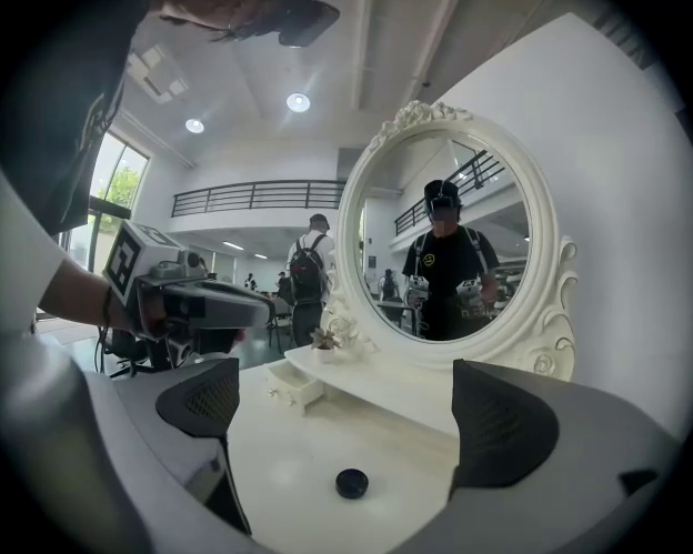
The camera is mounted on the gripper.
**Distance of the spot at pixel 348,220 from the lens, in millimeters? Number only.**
515

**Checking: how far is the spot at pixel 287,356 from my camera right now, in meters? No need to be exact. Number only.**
0.46

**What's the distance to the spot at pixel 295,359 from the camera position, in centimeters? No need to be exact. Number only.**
45

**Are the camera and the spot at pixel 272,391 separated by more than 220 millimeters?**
Yes

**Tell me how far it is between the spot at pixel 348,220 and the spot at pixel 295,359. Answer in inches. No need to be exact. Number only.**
18

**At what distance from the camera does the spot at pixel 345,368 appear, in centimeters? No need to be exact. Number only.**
43

